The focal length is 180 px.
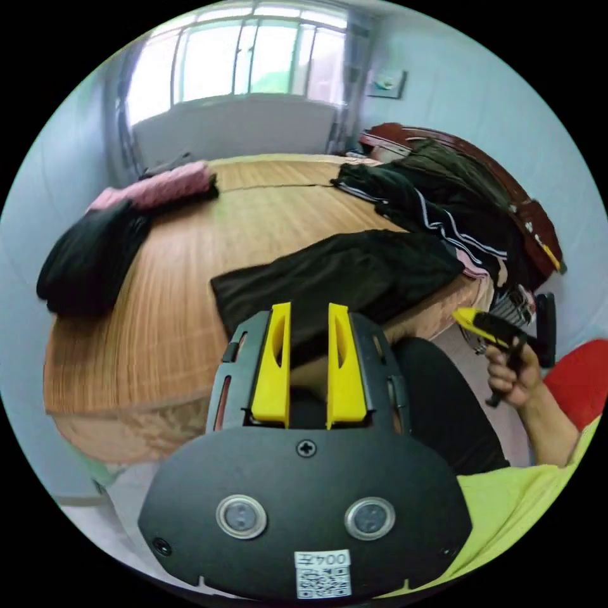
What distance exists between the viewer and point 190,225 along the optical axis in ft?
1.495

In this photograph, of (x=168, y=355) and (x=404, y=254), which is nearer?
(x=168, y=355)

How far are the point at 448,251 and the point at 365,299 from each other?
468 mm

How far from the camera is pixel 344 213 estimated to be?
59.1 centimetres

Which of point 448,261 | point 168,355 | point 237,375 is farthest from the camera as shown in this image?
point 448,261

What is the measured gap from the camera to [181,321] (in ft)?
0.919

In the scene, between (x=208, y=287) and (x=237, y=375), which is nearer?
(x=237, y=375)

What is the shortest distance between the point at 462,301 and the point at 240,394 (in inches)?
26.84

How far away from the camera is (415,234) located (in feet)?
1.628

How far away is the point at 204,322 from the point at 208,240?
0.256 m

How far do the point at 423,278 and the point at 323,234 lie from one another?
0.296 m

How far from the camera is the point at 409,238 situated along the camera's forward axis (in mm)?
471

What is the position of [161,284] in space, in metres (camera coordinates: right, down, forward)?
(-0.320, -0.055, 0.320)

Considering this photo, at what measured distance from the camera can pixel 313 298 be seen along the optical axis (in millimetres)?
299

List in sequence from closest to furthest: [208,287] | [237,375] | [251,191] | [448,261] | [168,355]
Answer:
[237,375], [168,355], [208,287], [448,261], [251,191]

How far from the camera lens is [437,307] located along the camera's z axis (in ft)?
1.283

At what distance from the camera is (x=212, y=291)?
32.0 cm

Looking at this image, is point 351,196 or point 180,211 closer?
point 180,211

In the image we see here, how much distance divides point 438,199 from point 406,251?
1.455ft

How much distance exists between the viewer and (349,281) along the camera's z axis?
12.77 inches

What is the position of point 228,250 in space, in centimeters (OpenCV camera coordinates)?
(-18.9, -14.4, 40.1)

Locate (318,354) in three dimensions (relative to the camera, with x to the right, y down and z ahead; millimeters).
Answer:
(20, 70, 272)

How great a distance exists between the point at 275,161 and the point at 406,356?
1.417 meters
